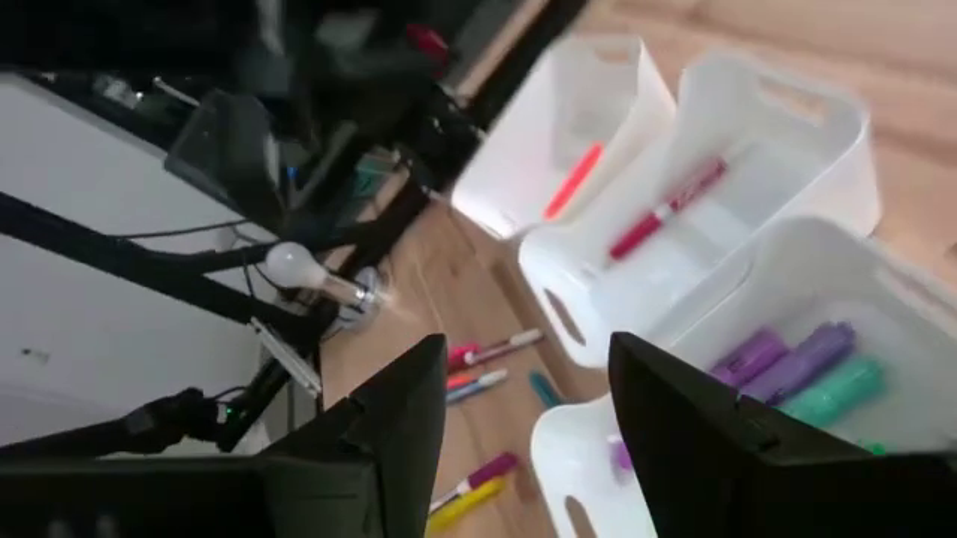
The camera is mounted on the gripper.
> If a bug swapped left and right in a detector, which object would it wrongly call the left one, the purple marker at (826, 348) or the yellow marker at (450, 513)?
the purple marker
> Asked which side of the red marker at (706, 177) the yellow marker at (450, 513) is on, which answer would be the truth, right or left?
left
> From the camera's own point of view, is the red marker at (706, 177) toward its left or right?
right
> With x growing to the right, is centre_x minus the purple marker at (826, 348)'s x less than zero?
yes
